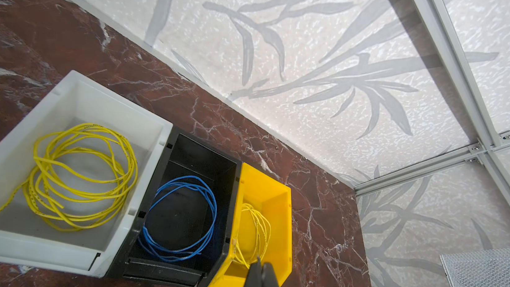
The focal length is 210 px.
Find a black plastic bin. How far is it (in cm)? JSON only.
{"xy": [179, 221], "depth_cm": 32.4}
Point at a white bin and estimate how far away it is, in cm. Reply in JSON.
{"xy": [16, 239], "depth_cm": 18.7}
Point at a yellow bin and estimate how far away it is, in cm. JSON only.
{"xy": [261, 191], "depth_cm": 40.6}
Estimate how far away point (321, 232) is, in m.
0.552
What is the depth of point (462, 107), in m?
0.513
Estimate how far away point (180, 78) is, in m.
0.438
